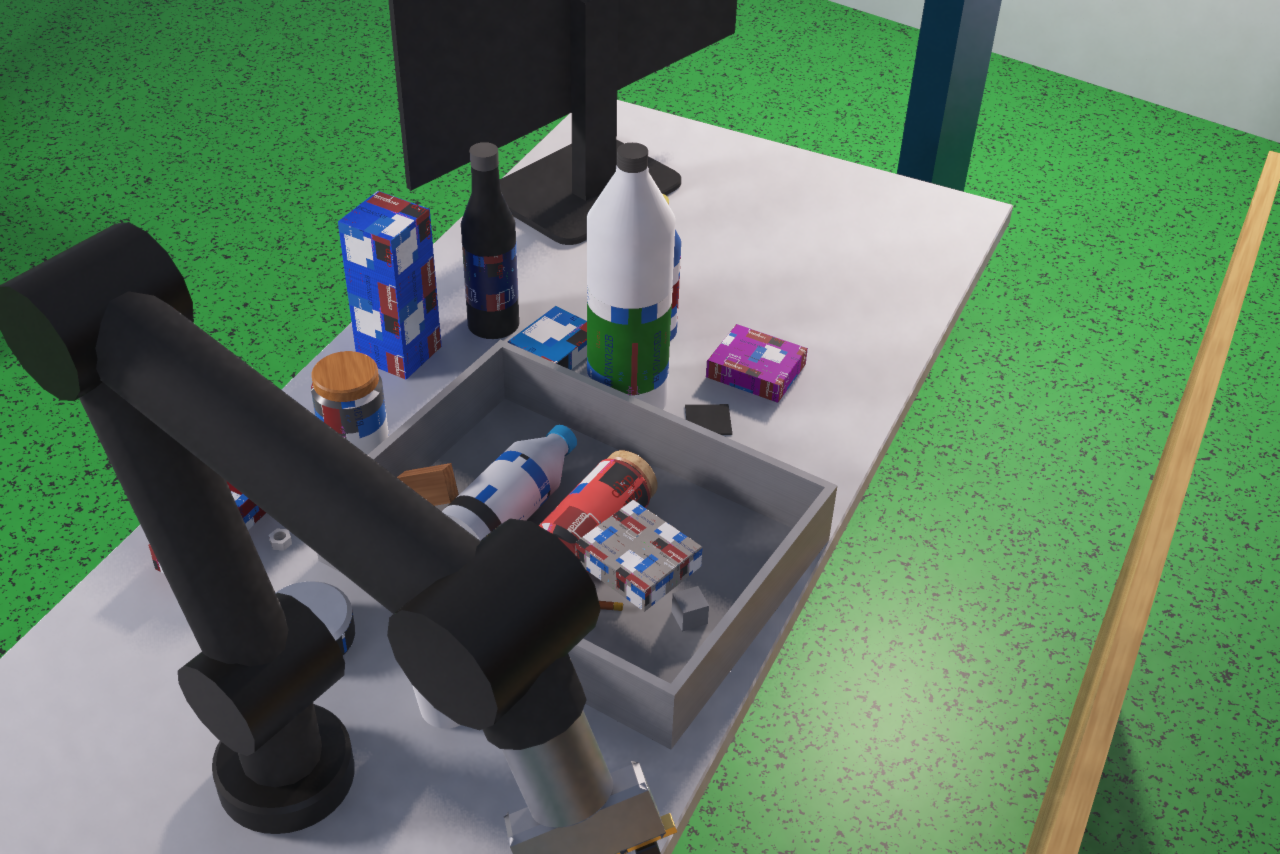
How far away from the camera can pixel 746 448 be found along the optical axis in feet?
4.742

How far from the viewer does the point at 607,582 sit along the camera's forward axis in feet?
4.407

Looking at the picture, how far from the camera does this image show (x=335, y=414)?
143.8 cm

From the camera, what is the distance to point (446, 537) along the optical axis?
870 mm

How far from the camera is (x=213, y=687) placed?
109.2 centimetres

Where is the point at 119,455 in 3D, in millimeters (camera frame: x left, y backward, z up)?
(356, -1007, -19)

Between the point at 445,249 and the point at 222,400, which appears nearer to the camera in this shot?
the point at 222,400

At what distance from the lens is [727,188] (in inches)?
75.98

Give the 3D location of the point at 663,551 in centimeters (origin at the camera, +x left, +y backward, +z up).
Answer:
(-2.1, -134.1, -11.3)

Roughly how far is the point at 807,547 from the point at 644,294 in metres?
0.299

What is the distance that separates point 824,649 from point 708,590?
3.217 feet

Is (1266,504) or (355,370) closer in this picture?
(355,370)

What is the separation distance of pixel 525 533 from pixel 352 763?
1.482 ft

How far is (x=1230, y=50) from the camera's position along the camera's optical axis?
3.476 meters

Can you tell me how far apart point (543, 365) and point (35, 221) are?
2.061 metres

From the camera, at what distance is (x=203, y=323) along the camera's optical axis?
2.918 meters

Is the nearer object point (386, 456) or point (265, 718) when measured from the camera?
point (265, 718)
